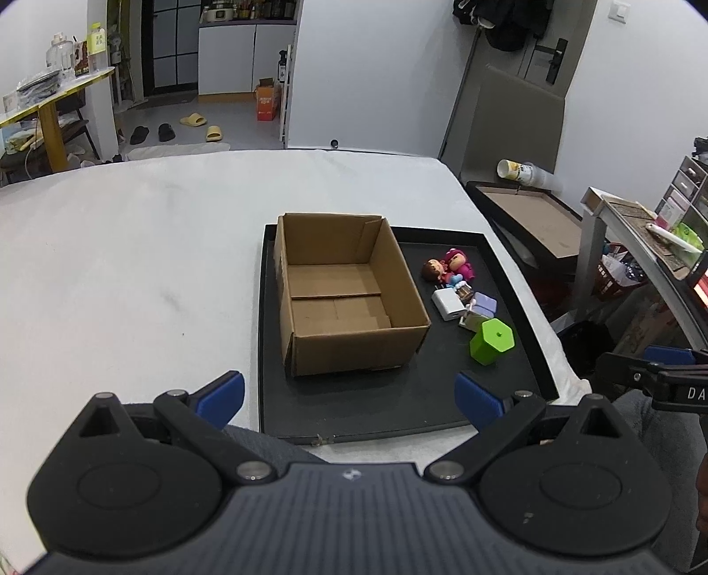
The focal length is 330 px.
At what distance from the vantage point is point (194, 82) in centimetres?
250.0

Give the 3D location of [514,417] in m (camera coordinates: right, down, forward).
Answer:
(0.045, 0.034, 0.076)

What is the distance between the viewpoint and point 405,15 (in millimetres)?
1189

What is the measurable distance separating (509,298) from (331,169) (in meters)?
0.515

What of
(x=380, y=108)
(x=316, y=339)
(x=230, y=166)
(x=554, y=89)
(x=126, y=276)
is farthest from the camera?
(x=380, y=108)

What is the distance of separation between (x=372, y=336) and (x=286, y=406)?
0.137m

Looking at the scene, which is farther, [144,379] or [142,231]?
[142,231]

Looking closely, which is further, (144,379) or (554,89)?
(554,89)

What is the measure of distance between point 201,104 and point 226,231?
2494 mm

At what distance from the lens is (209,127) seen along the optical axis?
194.6 cm

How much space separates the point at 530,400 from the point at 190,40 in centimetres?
356.9

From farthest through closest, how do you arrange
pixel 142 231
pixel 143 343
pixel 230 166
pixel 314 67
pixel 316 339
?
pixel 314 67
pixel 230 166
pixel 142 231
pixel 143 343
pixel 316 339

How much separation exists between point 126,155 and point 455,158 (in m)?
2.023

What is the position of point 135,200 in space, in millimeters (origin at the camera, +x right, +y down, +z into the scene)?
(-480, -211, 599)

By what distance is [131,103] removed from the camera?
2.259 metres

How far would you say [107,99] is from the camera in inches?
49.39

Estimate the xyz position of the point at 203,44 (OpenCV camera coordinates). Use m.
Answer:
(-1.203, -2.065, 1.912)

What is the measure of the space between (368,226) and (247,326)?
0.225 metres

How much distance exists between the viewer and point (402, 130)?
173.9cm

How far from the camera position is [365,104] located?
1.587m

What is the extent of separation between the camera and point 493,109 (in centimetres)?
84.8

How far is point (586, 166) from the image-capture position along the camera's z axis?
2.793 ft

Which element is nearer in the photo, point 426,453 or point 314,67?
point 426,453
